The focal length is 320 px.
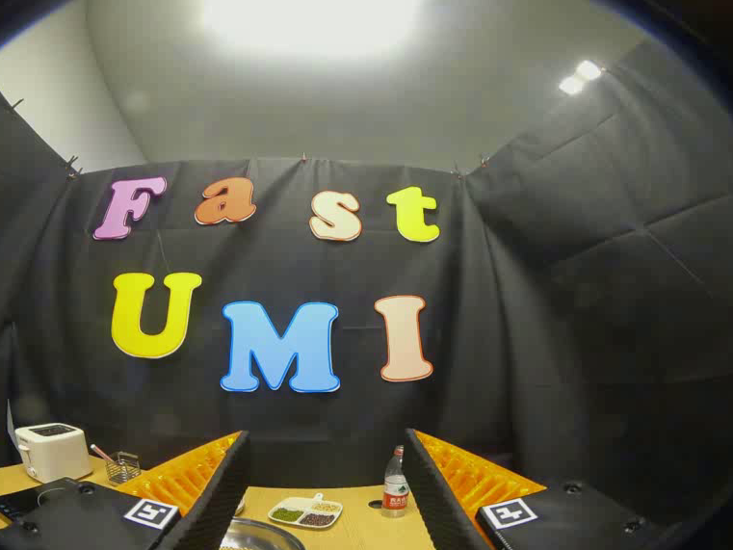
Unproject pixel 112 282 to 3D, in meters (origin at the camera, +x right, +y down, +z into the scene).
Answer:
(-0.881, 0.003, 0.811)

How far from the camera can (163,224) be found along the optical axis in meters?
0.952

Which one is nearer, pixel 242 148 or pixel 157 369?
pixel 157 369

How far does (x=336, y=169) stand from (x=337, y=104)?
4.347 feet

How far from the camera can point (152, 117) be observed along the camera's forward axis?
6.024 ft

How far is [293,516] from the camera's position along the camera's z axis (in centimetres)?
47.9

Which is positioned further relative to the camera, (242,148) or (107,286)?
(242,148)

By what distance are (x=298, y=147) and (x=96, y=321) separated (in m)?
2.341

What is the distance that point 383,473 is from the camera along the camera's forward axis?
0.762 metres

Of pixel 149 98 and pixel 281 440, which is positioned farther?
pixel 149 98

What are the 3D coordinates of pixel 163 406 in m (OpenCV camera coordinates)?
(-0.605, 0.440, 0.697)

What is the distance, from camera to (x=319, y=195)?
1157mm

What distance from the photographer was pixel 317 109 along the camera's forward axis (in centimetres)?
212.4

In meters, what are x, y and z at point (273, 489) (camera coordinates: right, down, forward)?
(-0.248, 0.686, 0.643)

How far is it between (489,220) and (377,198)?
451 millimetres

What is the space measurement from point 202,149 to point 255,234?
6.809 ft

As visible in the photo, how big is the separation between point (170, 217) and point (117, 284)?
0.349 meters

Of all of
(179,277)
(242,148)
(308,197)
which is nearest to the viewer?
(179,277)

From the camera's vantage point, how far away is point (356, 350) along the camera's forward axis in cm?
90.7

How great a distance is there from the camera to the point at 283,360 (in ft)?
2.763

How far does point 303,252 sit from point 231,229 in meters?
0.280

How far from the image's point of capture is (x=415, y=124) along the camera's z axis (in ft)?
7.462

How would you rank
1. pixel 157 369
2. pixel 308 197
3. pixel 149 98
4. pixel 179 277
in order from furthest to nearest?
pixel 149 98, pixel 308 197, pixel 179 277, pixel 157 369
